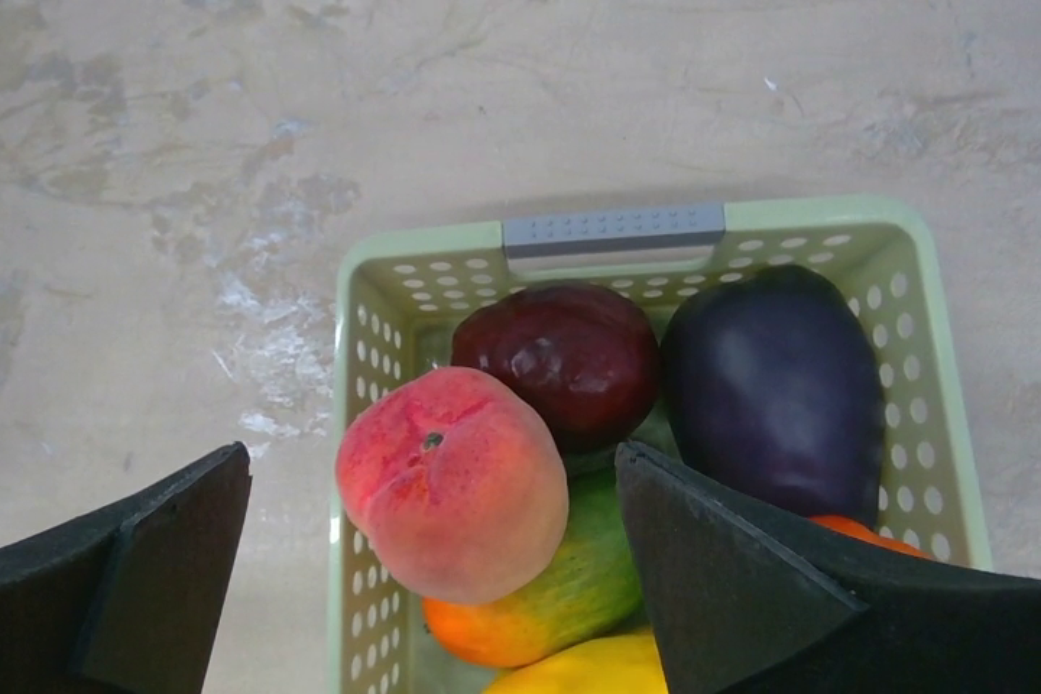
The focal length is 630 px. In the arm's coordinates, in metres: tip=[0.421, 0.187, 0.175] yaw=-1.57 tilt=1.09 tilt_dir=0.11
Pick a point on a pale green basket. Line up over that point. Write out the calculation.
Pale green basket: pixel (421, 275)
Spot straight below the gripper: (460, 479)
Gap right in the image ≈ -0.025 m
Gap up in the image ≈ 0.088 m
Image right, in the arm's axes = (cos(yaw), sin(yaw)) = (cos(-1.57), sin(-1.57)) = (0.001, -1.000)
Image up, in the arm's axes = (-sin(yaw), cos(yaw)) = (1.000, 0.001)
Move = gap right × image right + gap up × image up = -0.025 × (0.001, -1.000) + 0.088 × (1.000, 0.001) = (0.088, 0.025) m
Goal = tip + move = (0.421, 0.187) + (0.088, 0.025) = (0.509, 0.212) m
Distance to move = √(0.088² + 0.025²) = 0.091 m
Lined up before the move (within 0.02 m)? 0.091 ≥ 0.02, so no
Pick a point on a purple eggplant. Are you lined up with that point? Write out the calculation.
Purple eggplant: pixel (771, 369)
Spot straight below the gripper: (460, 479)
Gap right in the image ≈ 0.104 m
Gap up in the image ≈ 0.040 m
Image right, in the arm's axes = (cos(yaw), sin(yaw)) = (cos(-1.57), sin(-1.57)) = (0.001, -1.000)
Image up, in the arm's axes = (-sin(yaw), cos(yaw)) = (1.000, 0.001)
Move = gap right × image right + gap up × image up = 0.104 × (0.001, -1.000) + 0.040 × (1.000, 0.001) = (0.040, -0.104) m
Goal = tip + move = (0.421, 0.187) + (0.040, -0.104) = (0.461, 0.083) m
Distance to move = √(0.040² + (-0.104)²) = 0.111 m
Lined up (within 0.02 m)? 0.111 ≥ 0.02, so no
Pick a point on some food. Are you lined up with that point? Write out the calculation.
Food: pixel (561, 340)
Spot straight below the gripper: (460, 479)
Gap right in the image ≈ 0.032 m
Gap up in the image ≈ 0.055 m
Image right, in the arm's axes = (cos(yaw), sin(yaw)) = (cos(-1.57), sin(-1.57)) = (0.001, -1.000)
Image up, in the arm's axes = (-sin(yaw), cos(yaw)) = (1.000, 0.001)
Move = gap right × image right + gap up × image up = 0.032 × (0.001, -1.000) + 0.055 × (1.000, 0.001) = (0.055, -0.032) m
Goal = tip + move = (0.421, 0.187) + (0.055, -0.032) = (0.476, 0.155) m
Distance to move = √(0.055² + (-0.032)²) = 0.064 m
Lined up (within 0.02 m)? 0.064 ≥ 0.02, so no
